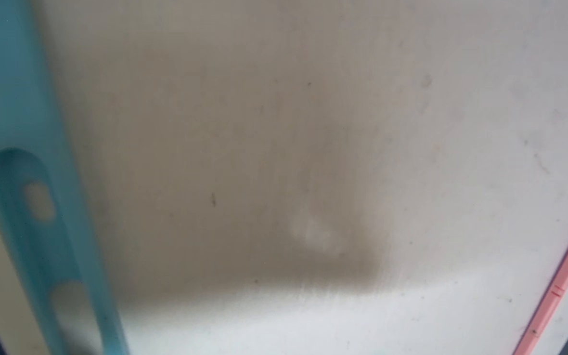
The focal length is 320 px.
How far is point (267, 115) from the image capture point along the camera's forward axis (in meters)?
0.078

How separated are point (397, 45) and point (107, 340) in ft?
0.339

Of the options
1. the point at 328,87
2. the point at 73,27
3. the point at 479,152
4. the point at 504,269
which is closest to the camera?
the point at 73,27

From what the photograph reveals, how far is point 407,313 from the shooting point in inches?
4.78

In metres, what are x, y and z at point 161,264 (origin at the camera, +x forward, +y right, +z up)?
(0.082, -0.032, -0.021)

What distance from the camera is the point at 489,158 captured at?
10.6 centimetres

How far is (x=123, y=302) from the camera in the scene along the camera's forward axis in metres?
0.082

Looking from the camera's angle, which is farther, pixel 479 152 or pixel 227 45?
pixel 479 152

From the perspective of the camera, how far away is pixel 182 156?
0.075 meters

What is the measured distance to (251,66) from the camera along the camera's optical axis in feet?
0.241

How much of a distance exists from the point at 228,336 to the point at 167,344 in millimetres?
18

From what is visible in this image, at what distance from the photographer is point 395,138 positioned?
9.2cm

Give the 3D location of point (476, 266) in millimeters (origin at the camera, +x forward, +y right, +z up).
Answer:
(124, 74, -32)

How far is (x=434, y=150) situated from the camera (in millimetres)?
98

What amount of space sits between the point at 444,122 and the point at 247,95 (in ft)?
0.190

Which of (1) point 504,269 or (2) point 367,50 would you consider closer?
(2) point 367,50

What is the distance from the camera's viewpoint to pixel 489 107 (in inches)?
3.90

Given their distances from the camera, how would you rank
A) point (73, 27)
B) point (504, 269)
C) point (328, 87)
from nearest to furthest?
1. point (73, 27)
2. point (328, 87)
3. point (504, 269)

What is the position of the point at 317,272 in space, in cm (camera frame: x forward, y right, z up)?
(10.0, 1.0, -2.8)

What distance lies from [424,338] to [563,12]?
112mm

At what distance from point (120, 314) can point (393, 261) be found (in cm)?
8.6

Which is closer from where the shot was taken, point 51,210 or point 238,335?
point 51,210

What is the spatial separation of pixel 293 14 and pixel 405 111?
0.039m
